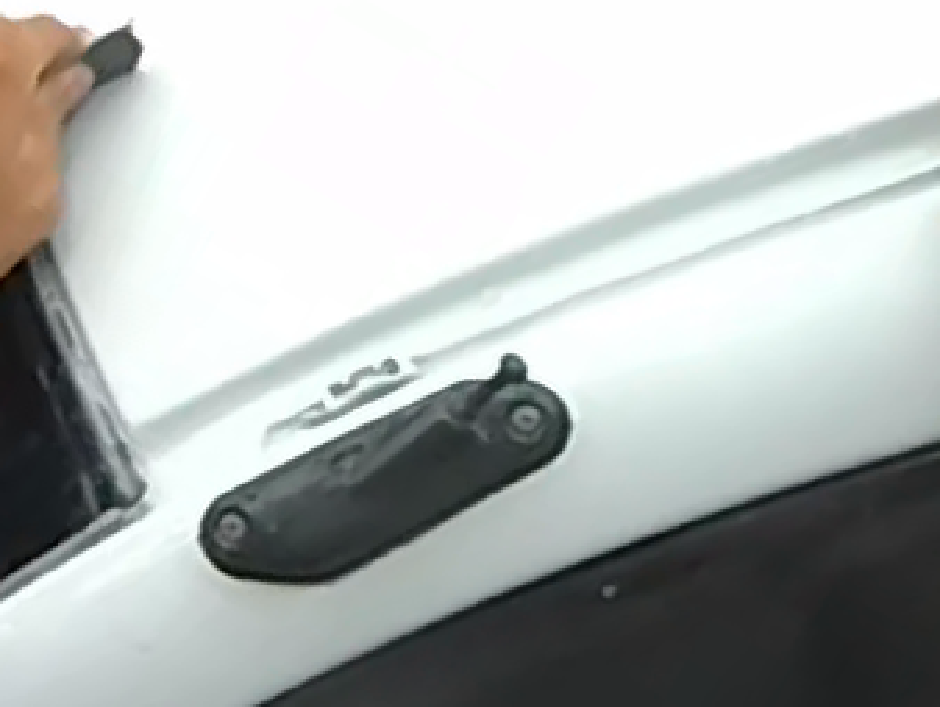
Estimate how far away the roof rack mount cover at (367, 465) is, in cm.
44.0
